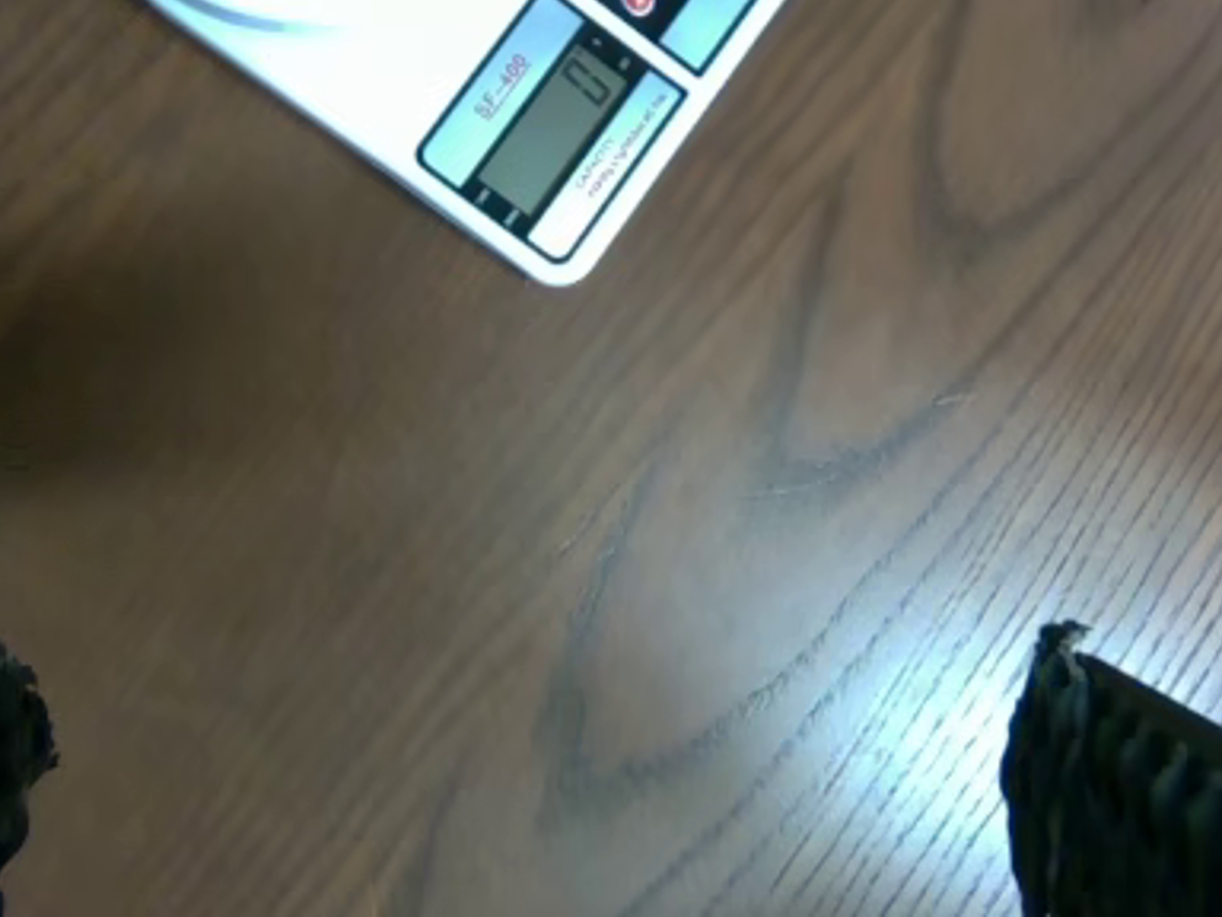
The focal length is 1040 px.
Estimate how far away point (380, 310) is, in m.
0.32
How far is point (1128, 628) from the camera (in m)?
0.31
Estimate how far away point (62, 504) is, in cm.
30.8
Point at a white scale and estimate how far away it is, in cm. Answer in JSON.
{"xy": [513, 39], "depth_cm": 30.9}
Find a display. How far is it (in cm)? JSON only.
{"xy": [577, 100], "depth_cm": 31.0}
